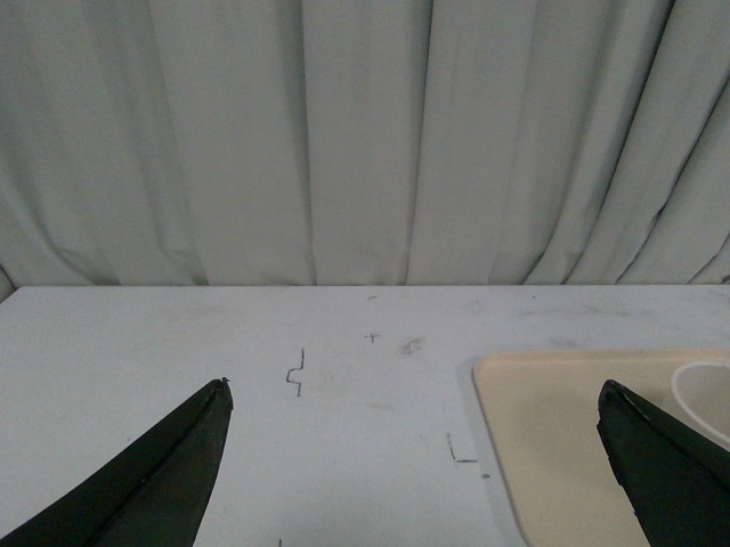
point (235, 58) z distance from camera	43.4 centimetres
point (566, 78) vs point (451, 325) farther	Point (451, 325)
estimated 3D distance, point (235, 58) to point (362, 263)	26.9 centimetres
